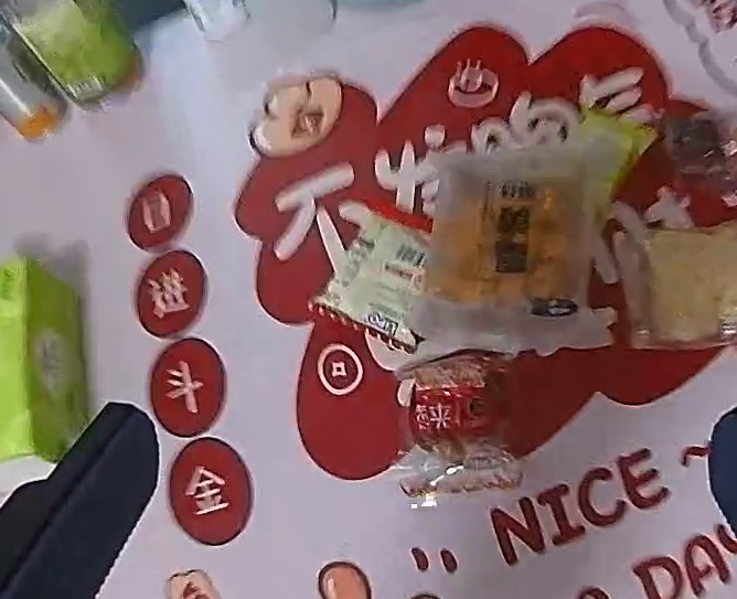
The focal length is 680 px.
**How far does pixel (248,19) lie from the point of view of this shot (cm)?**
It's about 51.5 cm away.

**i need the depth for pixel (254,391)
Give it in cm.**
Maybe 39.8 cm.

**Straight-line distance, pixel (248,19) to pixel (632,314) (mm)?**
About 376 mm apart.

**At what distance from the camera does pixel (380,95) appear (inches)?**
About 18.2 in from the camera.

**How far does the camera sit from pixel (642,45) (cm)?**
Roughly 42.9 cm.

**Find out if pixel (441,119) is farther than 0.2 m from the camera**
yes

